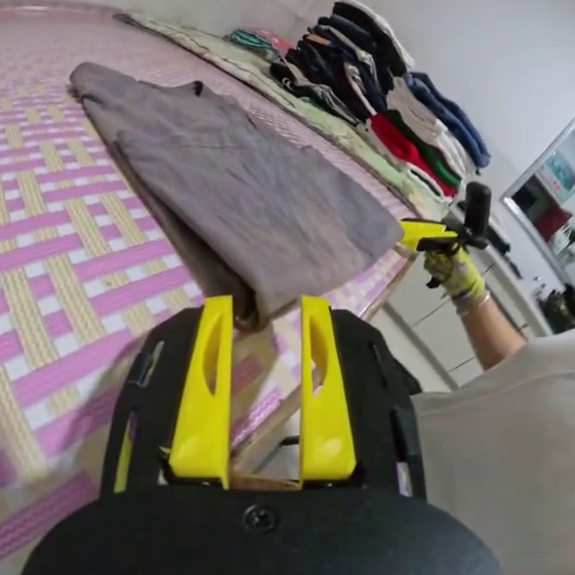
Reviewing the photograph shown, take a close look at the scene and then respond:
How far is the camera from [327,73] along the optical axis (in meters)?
1.023

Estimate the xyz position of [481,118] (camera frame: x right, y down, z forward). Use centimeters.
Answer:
(152.0, -132.8, 170.0)

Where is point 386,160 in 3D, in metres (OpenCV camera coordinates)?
(0.368, -0.469, 0.964)

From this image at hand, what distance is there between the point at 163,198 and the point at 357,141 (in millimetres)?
956

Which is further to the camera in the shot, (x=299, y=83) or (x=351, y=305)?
(x=299, y=83)

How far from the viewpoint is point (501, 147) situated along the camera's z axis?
5.581 feet

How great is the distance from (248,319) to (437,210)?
1.110 meters

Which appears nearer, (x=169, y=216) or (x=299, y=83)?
(x=169, y=216)

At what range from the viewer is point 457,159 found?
3.119ft

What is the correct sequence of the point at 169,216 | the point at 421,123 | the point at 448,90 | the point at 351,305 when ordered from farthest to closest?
the point at 448,90 > the point at 421,123 > the point at 351,305 > the point at 169,216

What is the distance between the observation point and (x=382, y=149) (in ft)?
3.182

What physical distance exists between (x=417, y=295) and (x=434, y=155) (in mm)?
1342

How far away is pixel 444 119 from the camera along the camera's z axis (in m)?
0.802

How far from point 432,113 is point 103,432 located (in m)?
1.138

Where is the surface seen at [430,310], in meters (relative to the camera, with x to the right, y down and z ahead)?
(1.099, 0.165, 2.033)

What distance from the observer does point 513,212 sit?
182.0 cm

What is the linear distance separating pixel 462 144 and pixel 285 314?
1.091 m

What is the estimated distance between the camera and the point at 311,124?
97.6 cm

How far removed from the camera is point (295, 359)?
0.219 metres

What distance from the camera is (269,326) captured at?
0.753ft

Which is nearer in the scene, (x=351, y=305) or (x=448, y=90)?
(x=351, y=305)

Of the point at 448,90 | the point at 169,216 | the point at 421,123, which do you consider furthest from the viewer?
the point at 448,90

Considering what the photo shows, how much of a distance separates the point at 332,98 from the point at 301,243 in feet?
3.730
